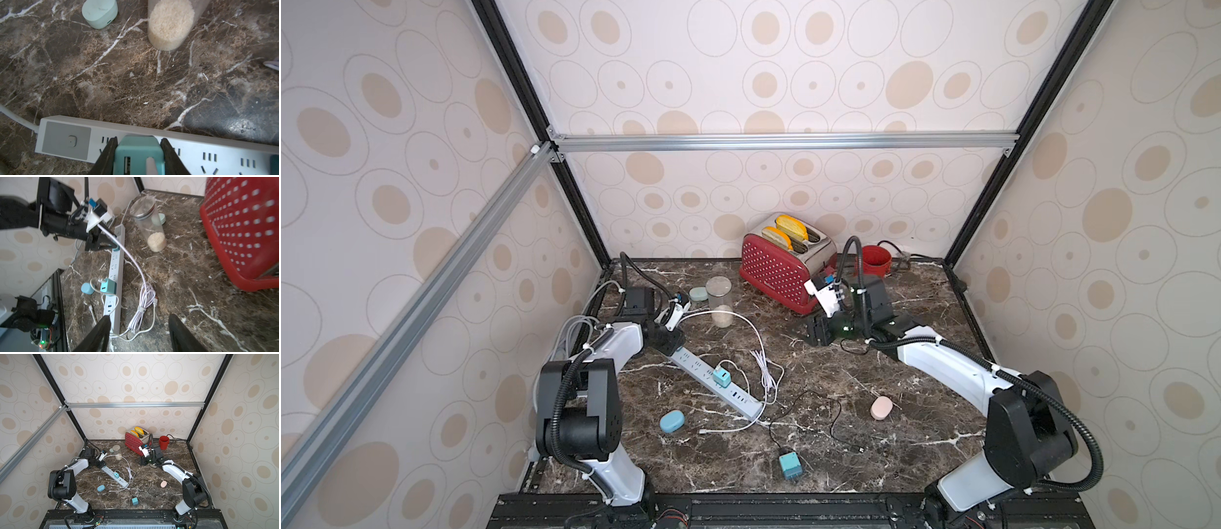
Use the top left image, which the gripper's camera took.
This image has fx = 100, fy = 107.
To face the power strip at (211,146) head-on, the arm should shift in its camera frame down.
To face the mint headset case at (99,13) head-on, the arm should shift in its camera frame up.
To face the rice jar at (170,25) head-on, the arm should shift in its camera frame up.
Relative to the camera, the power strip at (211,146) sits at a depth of twelve centimetres.
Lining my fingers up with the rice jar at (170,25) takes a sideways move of four centimetres right.
